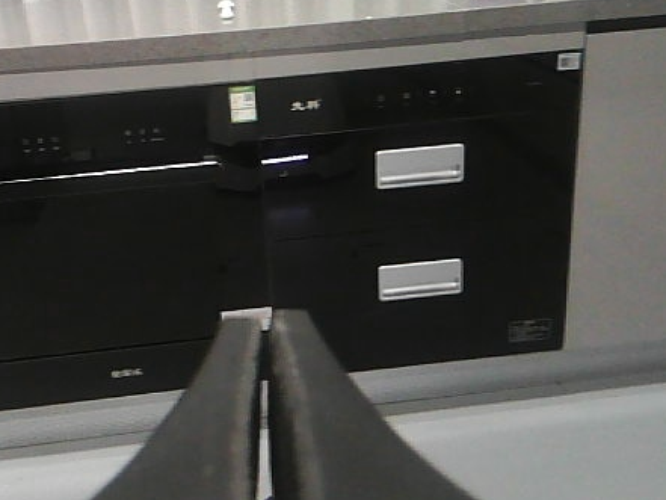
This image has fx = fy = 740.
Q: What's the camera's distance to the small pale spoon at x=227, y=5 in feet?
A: 4.6 feet
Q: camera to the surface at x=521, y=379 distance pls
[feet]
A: 5.5 feet
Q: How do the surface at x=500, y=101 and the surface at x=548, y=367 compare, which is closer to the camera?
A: the surface at x=500, y=101
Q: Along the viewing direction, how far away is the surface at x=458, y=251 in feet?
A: 4.9 feet
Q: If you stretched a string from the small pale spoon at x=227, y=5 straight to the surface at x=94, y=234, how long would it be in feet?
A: 1.7 feet
